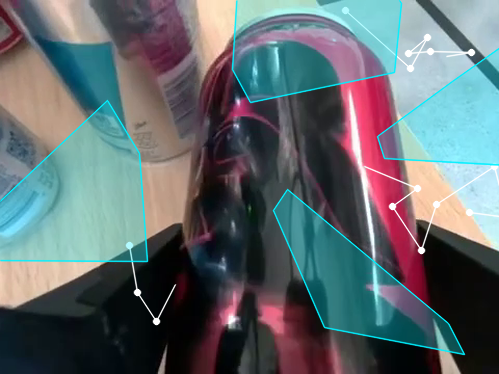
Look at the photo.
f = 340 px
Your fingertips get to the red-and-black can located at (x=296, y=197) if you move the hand 0 in to the left, 1 in up and 1 in back.
